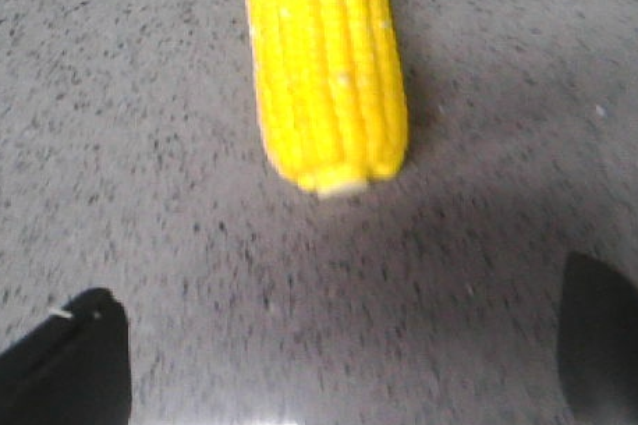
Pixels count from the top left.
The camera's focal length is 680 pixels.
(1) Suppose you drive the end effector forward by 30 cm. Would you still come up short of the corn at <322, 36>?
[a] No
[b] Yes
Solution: [a]
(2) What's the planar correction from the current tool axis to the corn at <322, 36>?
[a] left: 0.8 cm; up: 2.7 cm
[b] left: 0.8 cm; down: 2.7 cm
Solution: [a]
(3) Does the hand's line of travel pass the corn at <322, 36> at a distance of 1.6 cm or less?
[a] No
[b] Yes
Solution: [a]
